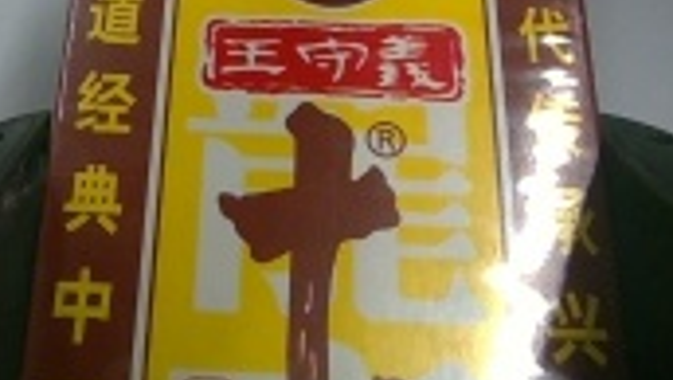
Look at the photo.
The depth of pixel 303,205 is 7.9 centimetres.
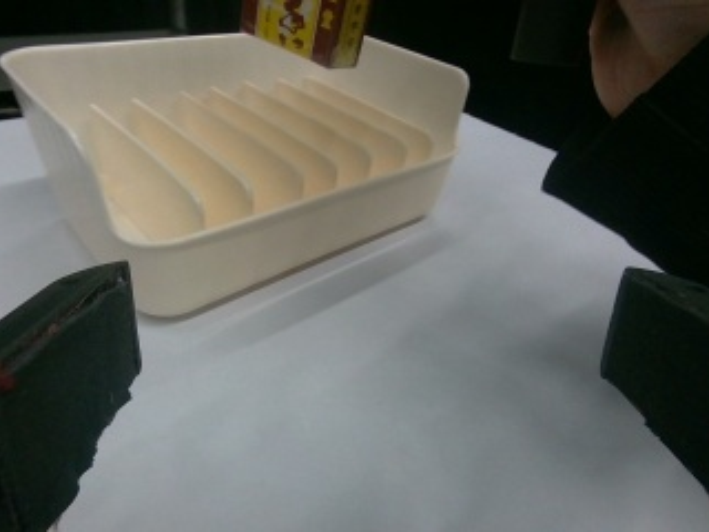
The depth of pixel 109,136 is 25.1 centimetres.
